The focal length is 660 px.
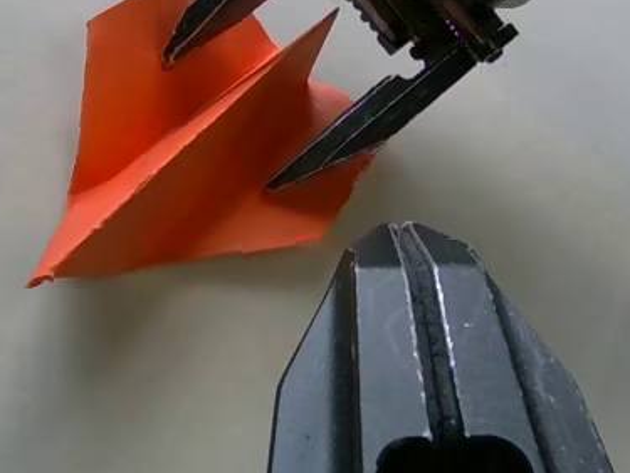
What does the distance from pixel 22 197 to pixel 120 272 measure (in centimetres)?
3.7

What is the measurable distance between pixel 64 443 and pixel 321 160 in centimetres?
10.2

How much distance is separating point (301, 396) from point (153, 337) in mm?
124

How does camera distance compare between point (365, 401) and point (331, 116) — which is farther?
point (331, 116)

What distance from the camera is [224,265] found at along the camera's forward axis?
0.662ft

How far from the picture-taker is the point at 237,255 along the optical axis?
201 millimetres

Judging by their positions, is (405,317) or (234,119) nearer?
(405,317)

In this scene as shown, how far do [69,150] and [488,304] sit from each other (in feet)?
0.54

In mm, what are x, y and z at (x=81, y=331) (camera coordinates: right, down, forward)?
(-60, 24, 176)

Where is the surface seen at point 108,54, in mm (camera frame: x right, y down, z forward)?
(-61, -54, 195)

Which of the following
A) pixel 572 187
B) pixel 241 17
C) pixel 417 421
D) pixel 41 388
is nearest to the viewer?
pixel 417 421

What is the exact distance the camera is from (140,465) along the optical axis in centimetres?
16.5

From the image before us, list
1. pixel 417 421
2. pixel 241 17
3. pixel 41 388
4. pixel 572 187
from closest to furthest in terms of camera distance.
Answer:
pixel 417 421 → pixel 41 388 → pixel 241 17 → pixel 572 187

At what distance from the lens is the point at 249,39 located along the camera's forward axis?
0.24m

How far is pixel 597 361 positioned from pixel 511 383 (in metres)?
0.21

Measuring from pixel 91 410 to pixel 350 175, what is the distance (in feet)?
0.36

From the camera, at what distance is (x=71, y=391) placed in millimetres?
168

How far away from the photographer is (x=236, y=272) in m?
0.20

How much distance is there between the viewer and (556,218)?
0.29 metres

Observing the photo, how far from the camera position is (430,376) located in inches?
2.56

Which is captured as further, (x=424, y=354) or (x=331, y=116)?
(x=331, y=116)

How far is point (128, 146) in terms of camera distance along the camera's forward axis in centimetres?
20.0

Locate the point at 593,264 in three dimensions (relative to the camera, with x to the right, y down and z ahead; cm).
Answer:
(12.0, 1.2, 28.1)
